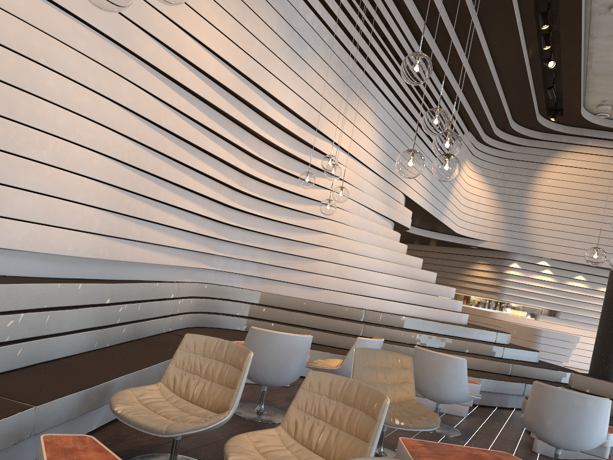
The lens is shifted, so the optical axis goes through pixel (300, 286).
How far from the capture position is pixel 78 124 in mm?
3336

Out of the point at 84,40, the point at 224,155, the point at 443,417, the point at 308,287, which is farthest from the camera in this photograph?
the point at 308,287

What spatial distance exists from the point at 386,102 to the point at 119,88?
494cm

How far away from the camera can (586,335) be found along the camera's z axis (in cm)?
1437

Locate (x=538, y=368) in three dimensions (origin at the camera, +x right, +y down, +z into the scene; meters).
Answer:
(3.32, 1.13, 7.36)

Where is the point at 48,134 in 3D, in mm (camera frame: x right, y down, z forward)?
(-1551, -938, 3245)

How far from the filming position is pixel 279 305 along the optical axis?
6807mm

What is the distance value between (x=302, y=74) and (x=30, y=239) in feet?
11.3

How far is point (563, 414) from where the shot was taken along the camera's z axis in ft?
13.2

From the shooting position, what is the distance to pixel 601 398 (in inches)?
156

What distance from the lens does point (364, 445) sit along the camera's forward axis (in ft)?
8.15

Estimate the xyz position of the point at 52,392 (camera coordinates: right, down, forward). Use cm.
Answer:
(-135, 58, 289)

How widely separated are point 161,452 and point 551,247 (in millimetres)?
12474

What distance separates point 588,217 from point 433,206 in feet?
16.1

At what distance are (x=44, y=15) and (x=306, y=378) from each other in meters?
2.53

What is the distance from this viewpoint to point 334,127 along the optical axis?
6.38 meters

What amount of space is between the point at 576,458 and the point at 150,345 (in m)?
3.98

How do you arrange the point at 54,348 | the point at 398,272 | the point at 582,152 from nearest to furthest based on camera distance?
1. the point at 54,348
2. the point at 398,272
3. the point at 582,152

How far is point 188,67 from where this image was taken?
413 cm

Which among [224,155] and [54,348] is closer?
[54,348]

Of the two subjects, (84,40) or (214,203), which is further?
(214,203)

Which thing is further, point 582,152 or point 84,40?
point 582,152

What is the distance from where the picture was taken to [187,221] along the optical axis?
16.5ft
